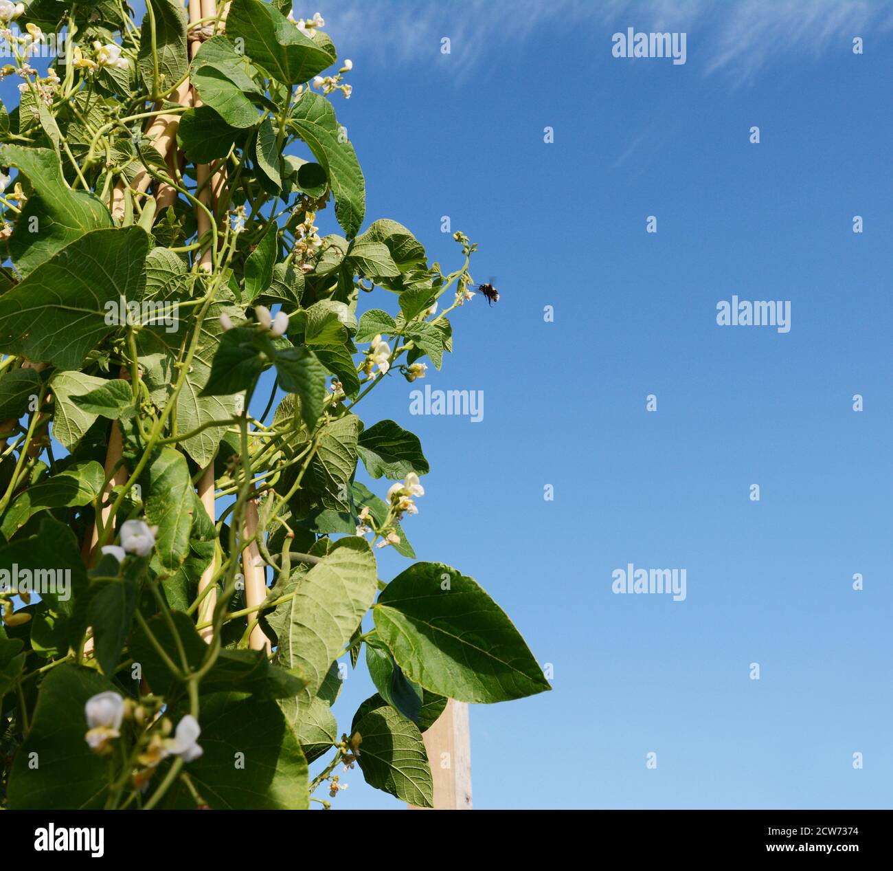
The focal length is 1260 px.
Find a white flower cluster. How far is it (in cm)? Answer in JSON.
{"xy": [113, 718], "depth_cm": 61.7}
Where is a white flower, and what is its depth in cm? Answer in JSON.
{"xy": [104, 719], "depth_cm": 61.4}
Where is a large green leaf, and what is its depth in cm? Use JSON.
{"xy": [455, 636], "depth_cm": 81.7}
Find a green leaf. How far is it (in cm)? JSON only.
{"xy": [322, 615], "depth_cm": 78.5}
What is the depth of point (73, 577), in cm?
73.7
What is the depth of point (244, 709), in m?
0.729
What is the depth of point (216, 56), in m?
0.943
